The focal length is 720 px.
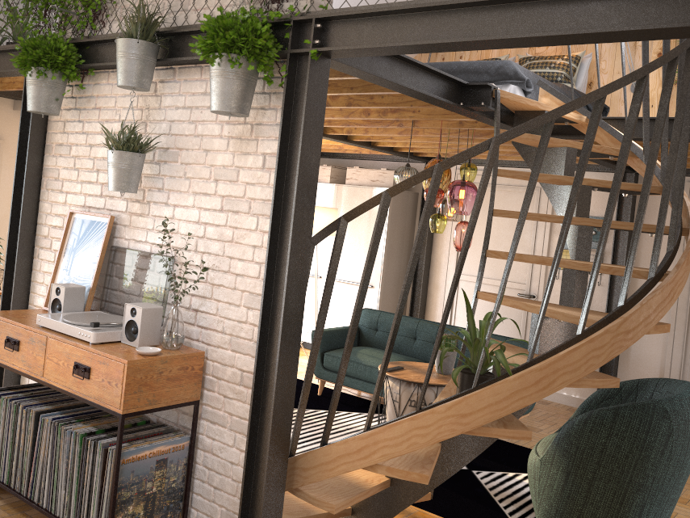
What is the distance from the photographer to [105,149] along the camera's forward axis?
404cm

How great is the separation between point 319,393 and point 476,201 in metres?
4.04

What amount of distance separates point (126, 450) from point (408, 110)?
9.46 ft

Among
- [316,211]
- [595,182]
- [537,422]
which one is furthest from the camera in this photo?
[316,211]

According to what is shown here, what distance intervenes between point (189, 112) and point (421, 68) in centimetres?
123

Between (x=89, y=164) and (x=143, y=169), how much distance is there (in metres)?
0.51

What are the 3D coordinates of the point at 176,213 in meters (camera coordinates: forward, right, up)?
(3.65, -0.85, 0.23)

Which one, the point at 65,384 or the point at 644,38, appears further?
the point at 65,384

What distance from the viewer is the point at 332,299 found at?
8.37 meters

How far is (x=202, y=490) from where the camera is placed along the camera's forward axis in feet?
11.4

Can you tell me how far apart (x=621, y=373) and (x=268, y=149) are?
4981mm

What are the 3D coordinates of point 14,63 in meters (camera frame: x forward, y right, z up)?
(4.06, -1.87, 1.11)

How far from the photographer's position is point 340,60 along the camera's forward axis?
124 inches

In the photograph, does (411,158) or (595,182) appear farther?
(411,158)

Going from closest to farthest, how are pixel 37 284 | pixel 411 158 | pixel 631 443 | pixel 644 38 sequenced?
pixel 644 38, pixel 631 443, pixel 37 284, pixel 411 158

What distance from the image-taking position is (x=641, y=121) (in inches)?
179

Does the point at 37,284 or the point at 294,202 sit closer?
the point at 294,202

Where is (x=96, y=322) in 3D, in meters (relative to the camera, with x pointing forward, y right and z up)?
(3.53, -1.20, -0.30)

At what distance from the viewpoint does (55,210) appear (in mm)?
4343

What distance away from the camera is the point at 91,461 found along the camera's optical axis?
3.27m

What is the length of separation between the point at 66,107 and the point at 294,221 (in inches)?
81.7

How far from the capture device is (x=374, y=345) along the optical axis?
685 cm

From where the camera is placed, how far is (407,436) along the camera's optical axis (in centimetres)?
298
